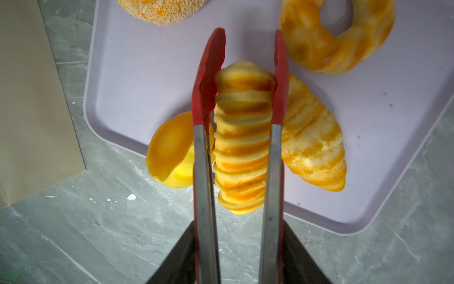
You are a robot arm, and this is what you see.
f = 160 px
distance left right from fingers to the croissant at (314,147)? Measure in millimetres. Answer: 73 mm right
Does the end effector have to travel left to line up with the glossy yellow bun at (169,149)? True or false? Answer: true
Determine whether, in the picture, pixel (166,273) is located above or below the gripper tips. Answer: below
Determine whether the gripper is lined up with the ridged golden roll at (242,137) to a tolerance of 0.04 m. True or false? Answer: true
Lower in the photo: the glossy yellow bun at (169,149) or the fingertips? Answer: the fingertips
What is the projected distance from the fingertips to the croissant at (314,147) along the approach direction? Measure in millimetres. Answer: 65 mm
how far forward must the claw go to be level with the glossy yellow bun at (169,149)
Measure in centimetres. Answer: 6.9 cm
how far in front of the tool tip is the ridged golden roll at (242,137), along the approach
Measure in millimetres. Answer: 53 mm
